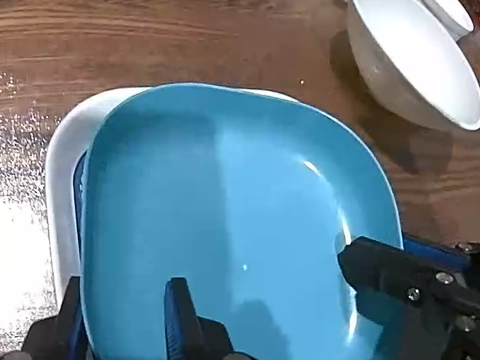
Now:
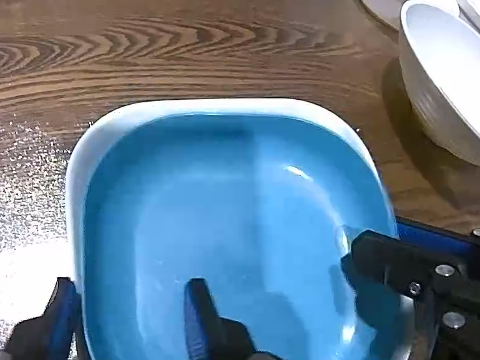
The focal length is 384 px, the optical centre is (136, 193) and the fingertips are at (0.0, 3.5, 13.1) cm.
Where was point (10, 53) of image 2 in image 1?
out of view
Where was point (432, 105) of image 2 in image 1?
[379, 70]
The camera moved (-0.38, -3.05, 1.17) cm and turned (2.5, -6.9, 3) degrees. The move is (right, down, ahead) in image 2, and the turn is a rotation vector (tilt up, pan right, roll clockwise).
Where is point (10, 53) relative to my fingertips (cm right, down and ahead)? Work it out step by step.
Match in image 1: out of view, so can't triangulate
Depth ≈ 21.4 cm
Right of the camera ≈ -7.7 cm
Down from the camera ≈ -8.5 cm
Offset = (right, down, depth) − fingertips = (-7.7, -8.5, 21.4) − (0.0, 3.5, 13.1) = (-7.7, -12.0, 8.3) cm
Would closing now pinch that exact spot? no
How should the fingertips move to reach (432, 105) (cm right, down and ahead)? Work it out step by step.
Match in image 1: (379, 70)
Lens distortion: too large to triangulate
Depth ≈ 16.6 cm
Right of the camera ≈ 16.9 cm
Down from the camera ≈ -5.0 cm
Offset = (right, down, depth) − fingertips = (16.9, -5.0, 16.6) − (0.0, 3.5, 13.1) = (16.9, -8.5, 3.5) cm
Would closing now pinch that exact spot? no
